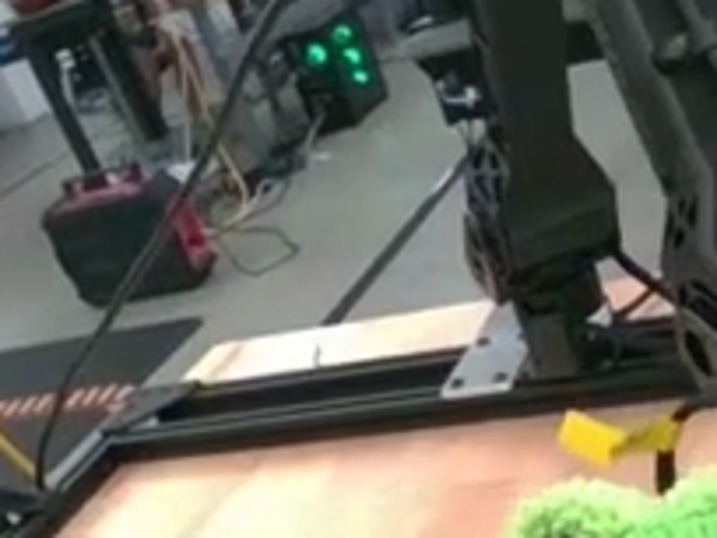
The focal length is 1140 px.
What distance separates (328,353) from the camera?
2.976 ft

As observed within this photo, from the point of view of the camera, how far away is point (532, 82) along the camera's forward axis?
585mm

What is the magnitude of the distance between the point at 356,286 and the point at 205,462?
8.313ft

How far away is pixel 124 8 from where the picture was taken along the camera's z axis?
460.4 centimetres

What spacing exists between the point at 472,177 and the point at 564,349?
0.121 m

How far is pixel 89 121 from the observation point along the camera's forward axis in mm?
4997

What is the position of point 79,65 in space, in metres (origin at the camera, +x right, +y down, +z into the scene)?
(-1.087, -0.797, 4.832)

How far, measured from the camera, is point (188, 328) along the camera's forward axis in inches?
143.28

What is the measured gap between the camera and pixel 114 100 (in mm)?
4655

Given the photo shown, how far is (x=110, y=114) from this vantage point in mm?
4893

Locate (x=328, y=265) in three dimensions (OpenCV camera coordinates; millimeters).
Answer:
(-83, -5, 3690)

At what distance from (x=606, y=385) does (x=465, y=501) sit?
0.114m

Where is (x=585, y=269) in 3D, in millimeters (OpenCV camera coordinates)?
(139, 0, 688)

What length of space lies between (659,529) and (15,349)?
13.450ft

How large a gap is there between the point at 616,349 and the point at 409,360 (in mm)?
175

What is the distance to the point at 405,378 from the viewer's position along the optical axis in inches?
31.64

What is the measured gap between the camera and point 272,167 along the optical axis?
4937mm
